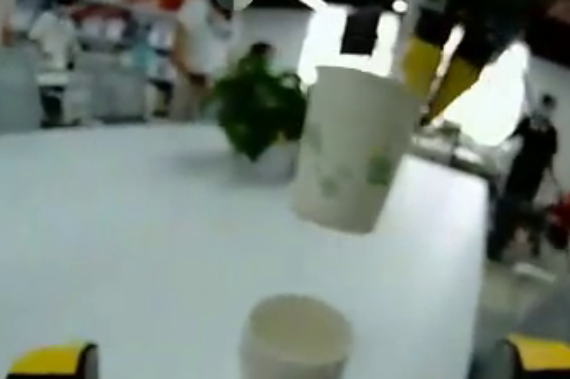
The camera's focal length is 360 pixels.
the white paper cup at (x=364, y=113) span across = 53mm
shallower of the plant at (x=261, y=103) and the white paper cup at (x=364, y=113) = The white paper cup
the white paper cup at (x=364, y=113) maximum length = 82mm
